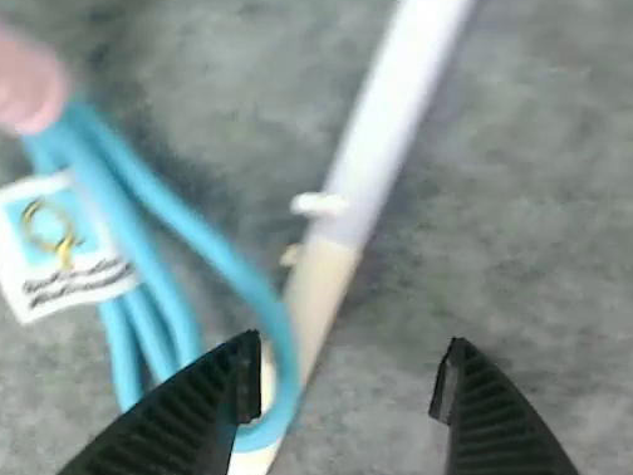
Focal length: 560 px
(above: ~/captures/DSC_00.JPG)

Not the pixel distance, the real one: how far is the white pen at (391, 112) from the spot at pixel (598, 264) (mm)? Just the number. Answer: 60
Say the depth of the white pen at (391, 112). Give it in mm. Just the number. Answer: 121
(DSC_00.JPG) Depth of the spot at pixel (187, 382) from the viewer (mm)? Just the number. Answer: 110
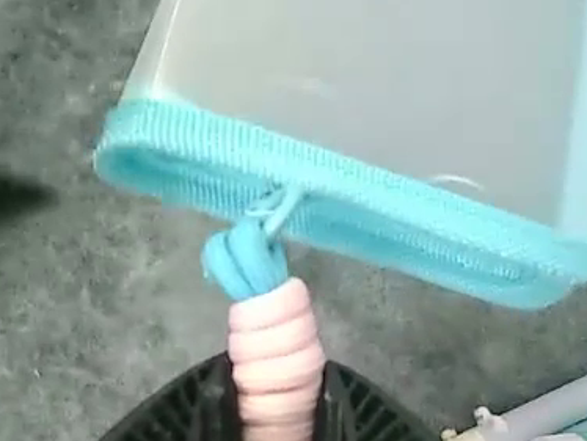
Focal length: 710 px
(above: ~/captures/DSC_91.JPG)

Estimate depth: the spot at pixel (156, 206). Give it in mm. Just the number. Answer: 230
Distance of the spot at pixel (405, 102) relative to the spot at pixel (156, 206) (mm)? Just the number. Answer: 85
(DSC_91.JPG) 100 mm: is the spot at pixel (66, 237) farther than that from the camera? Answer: yes
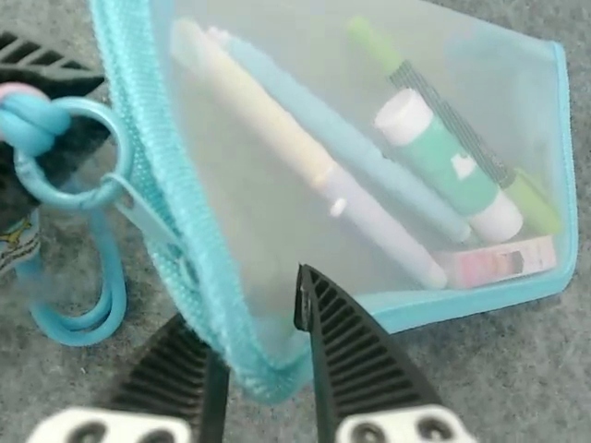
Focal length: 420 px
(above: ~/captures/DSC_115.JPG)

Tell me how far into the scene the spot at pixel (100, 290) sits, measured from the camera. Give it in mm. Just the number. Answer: 177
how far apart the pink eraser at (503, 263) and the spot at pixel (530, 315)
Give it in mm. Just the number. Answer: 38
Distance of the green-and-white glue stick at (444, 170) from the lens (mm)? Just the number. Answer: 180
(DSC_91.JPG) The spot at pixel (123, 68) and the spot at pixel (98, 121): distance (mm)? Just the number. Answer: 19
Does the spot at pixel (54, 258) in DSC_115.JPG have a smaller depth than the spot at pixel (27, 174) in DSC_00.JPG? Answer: no
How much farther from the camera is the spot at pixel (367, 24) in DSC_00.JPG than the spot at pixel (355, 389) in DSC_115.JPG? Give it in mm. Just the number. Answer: 45
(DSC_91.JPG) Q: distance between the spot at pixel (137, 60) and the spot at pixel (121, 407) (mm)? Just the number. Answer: 110
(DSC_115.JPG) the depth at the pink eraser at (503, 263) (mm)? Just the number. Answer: 196
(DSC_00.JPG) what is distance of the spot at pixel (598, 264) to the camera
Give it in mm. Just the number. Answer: 133
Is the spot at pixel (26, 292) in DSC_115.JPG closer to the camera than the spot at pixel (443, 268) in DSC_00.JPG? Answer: no
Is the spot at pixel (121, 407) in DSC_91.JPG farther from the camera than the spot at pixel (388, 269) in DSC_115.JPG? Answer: yes
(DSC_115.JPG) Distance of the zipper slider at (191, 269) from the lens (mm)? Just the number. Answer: 94
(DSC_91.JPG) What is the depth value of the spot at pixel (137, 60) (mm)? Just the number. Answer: 231
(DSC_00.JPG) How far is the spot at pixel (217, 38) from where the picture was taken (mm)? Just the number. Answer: 121
